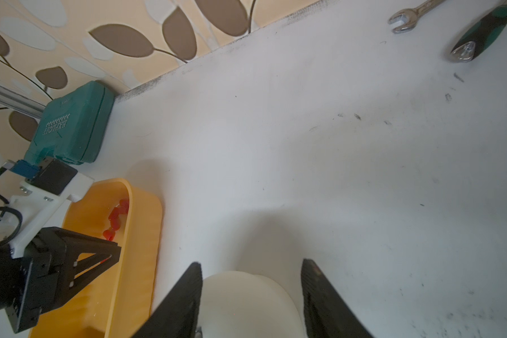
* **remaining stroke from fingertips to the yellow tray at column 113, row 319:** 5.4 cm
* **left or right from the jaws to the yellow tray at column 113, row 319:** left
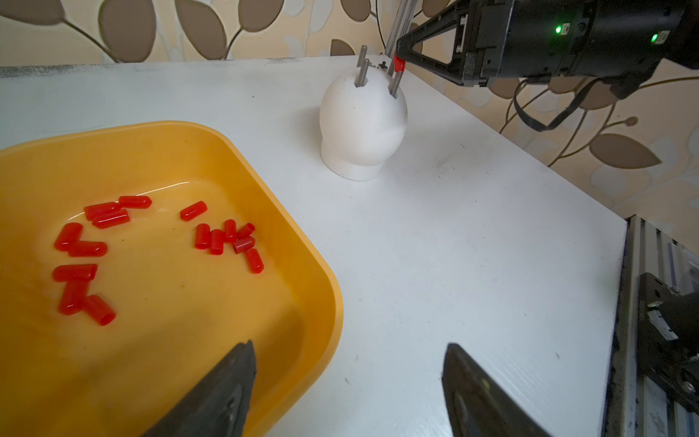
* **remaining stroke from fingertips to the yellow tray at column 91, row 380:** 3.3 cm
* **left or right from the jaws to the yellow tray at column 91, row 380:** left
